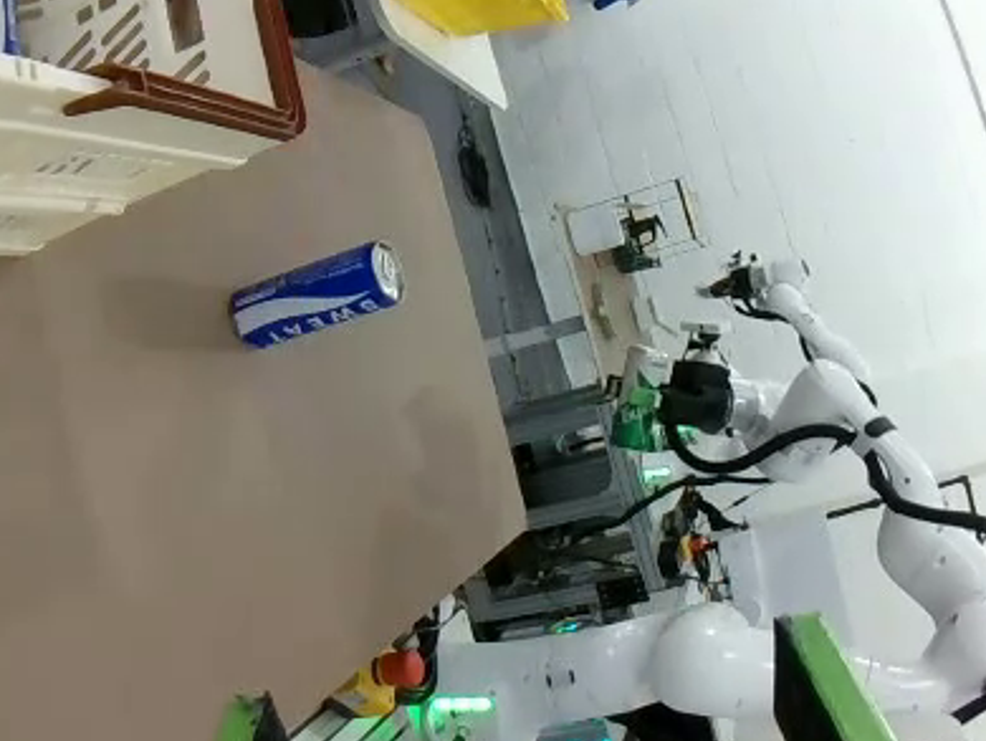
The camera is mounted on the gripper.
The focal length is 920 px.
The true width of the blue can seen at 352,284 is 5.2 cm.
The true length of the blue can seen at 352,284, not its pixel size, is 13.6 cm.
